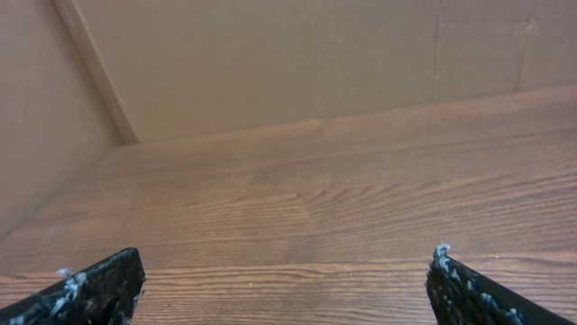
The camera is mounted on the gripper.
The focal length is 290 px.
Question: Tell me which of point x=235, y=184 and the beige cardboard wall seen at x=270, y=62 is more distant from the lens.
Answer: the beige cardboard wall seen at x=270, y=62

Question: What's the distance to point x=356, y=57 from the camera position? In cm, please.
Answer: ~56 centimetres

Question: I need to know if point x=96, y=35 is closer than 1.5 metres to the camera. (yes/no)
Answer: yes

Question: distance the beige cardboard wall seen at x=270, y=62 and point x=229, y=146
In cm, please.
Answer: ~19 centimetres

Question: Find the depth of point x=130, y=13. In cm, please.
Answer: ~57 centimetres

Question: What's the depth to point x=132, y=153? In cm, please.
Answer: ~67 centimetres

